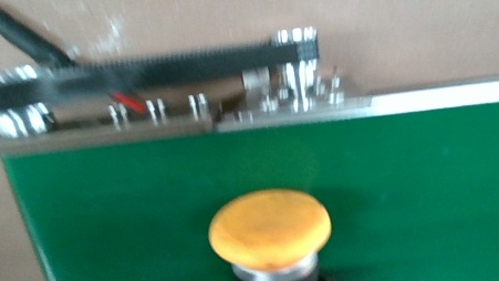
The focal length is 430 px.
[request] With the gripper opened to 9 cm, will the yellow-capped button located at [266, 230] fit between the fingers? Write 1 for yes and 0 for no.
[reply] 1
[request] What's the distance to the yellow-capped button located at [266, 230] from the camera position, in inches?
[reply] Its depth is about 5.7 in.
